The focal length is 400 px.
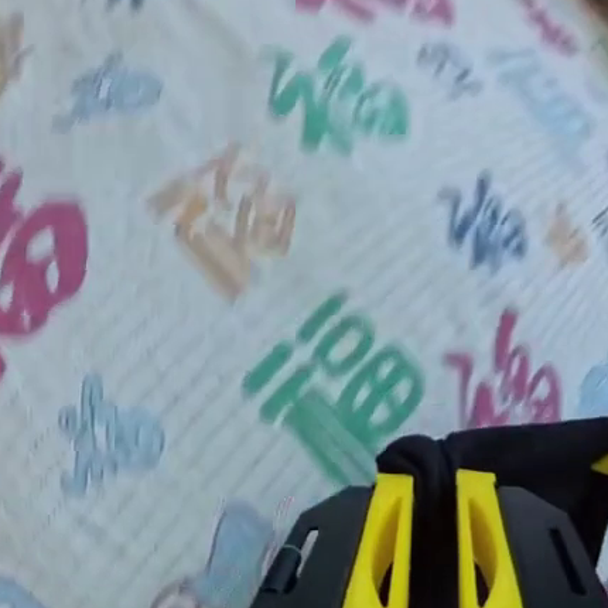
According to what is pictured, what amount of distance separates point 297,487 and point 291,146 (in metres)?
0.207

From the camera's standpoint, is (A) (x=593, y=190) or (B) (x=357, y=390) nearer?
(B) (x=357, y=390)

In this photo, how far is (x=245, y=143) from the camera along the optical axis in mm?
253

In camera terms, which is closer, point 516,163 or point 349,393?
point 349,393

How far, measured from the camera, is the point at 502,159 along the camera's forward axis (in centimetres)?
31.9

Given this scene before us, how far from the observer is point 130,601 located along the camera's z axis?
0.166 m

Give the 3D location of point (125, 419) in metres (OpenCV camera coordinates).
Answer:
(-0.094, 0.050, 0.196)

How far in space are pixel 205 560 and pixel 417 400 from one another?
158 millimetres

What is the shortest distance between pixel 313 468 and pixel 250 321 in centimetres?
8.8

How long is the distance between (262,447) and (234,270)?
9.8 cm

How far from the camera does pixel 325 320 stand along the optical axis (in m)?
0.236

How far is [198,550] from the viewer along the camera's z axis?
0.183 metres

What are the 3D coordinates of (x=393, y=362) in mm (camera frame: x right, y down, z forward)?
(55, 35, 241)

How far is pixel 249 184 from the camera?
0.808 feet

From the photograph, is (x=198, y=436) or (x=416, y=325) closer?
(x=198, y=436)

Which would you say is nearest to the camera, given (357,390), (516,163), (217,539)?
(217,539)

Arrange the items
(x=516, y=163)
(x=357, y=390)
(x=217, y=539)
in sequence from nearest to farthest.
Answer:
(x=217, y=539), (x=357, y=390), (x=516, y=163)

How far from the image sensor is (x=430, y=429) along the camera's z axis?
233mm

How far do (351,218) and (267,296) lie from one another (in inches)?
2.88

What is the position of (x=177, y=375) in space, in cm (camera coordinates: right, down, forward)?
(-6.7, 3.3, 20.8)

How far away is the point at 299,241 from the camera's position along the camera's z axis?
9.64 inches

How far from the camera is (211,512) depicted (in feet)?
0.627

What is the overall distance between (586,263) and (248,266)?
1.011 ft
